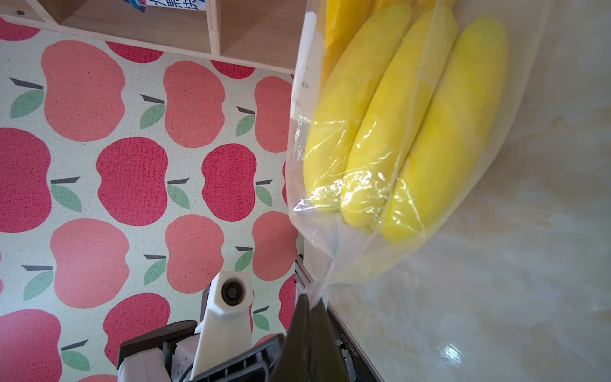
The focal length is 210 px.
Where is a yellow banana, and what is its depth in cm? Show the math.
Location: (406, 88)
Edges: (370, 104), (420, 125)
Apparent size = √((420 − 370)² + (125 − 104)²) = 54 px
True size ≈ 2.8 cm
Distance from the camera = focal length × true size ÷ apparent size = 210 × 2.8 ÷ 54 = 10.9 cm
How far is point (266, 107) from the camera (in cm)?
57.7
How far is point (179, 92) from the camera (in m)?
0.509
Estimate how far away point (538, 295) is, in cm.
12.6
